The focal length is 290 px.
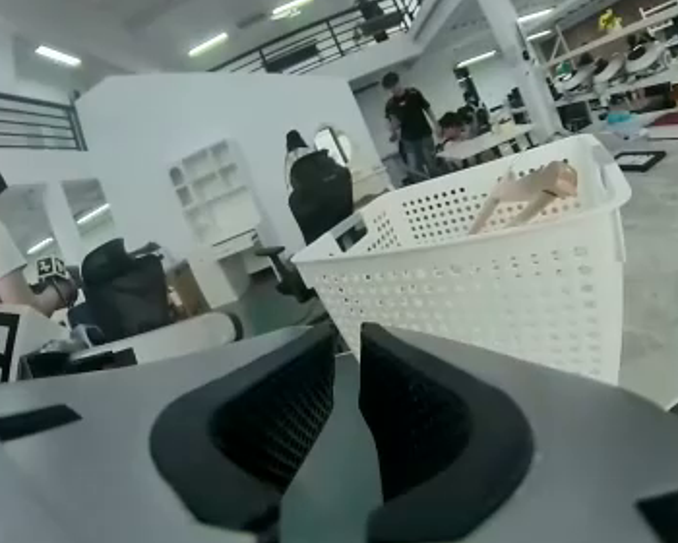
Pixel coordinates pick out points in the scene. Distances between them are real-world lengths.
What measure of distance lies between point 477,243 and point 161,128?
4370 millimetres

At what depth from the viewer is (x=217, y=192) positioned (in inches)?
140.13

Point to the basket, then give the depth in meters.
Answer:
[500, 260], 0.206 meters

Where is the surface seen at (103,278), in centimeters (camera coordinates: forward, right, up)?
(118.3, -107.6, -9.3)

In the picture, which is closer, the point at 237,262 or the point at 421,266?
the point at 421,266

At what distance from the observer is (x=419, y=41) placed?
413.6cm

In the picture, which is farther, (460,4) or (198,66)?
(198,66)

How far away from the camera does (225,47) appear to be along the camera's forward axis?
5.844m

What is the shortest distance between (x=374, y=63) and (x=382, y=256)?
17.932 feet

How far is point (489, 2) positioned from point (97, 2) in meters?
6.865

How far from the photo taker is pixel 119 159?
339.4cm

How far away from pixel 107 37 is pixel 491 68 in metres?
8.773

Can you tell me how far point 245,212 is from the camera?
364.6cm

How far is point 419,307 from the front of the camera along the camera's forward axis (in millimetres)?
285

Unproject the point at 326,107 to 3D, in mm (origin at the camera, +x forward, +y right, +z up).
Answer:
(3311, -173, 2053)

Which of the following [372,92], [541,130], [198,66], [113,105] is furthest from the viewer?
[198,66]

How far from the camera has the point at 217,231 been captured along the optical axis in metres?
3.706

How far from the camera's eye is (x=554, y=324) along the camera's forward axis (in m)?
0.214
